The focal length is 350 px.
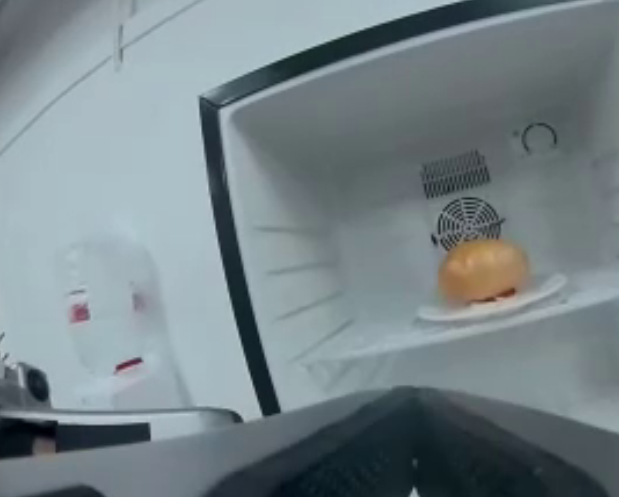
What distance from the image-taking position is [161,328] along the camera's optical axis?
133.5 centimetres

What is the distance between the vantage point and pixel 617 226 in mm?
295

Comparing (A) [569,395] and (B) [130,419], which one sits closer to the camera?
(B) [130,419]

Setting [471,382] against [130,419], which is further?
[471,382]

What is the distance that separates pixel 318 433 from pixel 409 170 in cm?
40.9

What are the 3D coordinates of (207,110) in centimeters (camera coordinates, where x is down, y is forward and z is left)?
(-12.4, 32.1, 9.8)

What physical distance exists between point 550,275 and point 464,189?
6.28 inches

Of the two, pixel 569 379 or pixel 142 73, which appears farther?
pixel 142 73

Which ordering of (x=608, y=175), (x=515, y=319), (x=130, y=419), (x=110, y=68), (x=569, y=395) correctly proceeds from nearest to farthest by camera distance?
1. (x=130, y=419)
2. (x=515, y=319)
3. (x=608, y=175)
4. (x=569, y=395)
5. (x=110, y=68)

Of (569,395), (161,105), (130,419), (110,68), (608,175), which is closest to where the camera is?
(130,419)

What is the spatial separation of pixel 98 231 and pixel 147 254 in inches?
9.60

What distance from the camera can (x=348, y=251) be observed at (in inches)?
18.90

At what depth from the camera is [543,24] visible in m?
0.20

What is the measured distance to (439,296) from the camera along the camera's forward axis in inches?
17.19

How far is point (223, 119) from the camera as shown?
314mm

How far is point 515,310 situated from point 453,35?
0.24m

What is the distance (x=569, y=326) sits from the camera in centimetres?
36.4

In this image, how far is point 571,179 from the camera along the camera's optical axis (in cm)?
35.3

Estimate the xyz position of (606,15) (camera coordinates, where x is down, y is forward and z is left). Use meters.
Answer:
(-0.191, 0.178, -0.227)

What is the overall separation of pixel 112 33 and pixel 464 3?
1.79m

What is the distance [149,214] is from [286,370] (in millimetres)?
1185

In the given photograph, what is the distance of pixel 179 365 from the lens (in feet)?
4.25

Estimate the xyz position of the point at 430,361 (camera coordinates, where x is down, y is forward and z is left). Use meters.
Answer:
(0.154, 0.443, -0.154)
